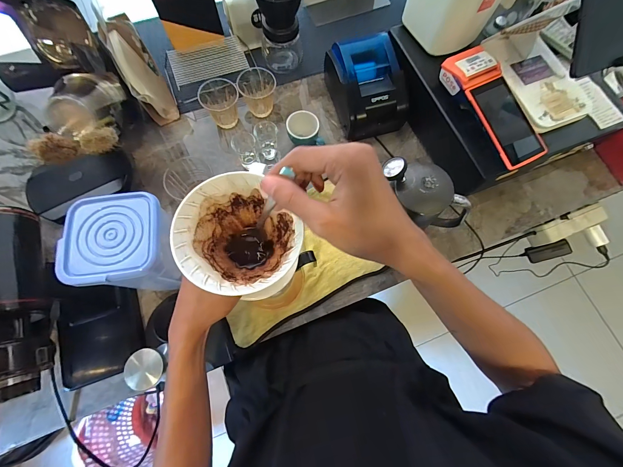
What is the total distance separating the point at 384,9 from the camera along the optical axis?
2.296ft

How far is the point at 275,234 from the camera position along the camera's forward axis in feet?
0.96

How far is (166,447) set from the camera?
0.908 feet

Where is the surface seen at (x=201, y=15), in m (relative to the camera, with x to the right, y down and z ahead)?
(-0.235, -0.465, 0.598)

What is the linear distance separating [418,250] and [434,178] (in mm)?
252

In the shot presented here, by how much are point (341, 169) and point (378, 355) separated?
10.99 inches

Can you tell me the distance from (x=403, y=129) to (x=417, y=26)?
0.591 ft

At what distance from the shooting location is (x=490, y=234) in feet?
1.79

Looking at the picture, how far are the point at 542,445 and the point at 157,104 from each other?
0.74m

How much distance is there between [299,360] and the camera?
401 millimetres

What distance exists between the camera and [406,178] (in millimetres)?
426

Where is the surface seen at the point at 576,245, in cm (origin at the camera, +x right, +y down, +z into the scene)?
(61.5, 2.8, 65.1)

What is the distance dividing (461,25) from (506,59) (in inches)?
4.63

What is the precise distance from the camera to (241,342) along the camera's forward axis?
1.535 feet

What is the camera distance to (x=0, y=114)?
583 mm

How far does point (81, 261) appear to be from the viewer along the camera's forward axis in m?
0.32

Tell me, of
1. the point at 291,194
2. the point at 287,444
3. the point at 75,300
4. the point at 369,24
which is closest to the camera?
the point at 291,194

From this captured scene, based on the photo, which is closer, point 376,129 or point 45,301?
point 45,301

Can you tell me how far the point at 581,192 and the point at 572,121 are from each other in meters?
0.19

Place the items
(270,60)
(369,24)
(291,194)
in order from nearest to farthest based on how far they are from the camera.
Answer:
(291,194) < (270,60) < (369,24)

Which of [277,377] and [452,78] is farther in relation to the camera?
[452,78]

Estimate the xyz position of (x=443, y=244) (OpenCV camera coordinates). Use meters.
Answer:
(0.256, 0.021, 0.545)

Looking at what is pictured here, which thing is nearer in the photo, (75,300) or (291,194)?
(291,194)
